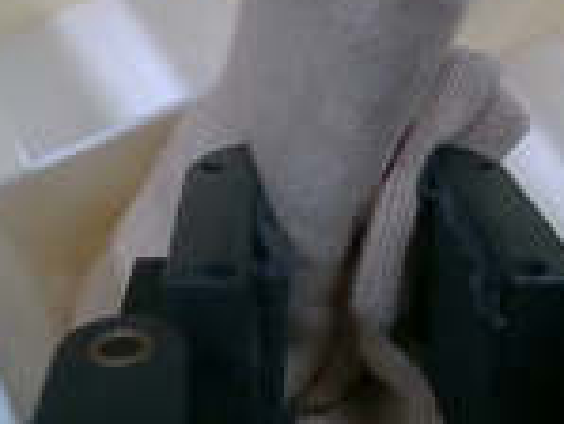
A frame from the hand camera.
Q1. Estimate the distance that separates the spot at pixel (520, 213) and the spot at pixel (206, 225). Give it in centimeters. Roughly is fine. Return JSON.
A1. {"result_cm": 3}

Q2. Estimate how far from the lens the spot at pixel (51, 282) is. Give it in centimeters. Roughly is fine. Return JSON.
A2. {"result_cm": 16}

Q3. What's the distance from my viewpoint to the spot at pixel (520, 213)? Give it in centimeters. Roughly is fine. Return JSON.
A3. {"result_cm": 8}

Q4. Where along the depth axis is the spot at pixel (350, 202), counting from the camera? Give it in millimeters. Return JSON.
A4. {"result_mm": 89}

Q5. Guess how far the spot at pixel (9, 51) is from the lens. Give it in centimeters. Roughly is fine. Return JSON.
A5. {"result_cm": 18}

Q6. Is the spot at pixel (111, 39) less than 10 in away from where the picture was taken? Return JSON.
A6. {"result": true}

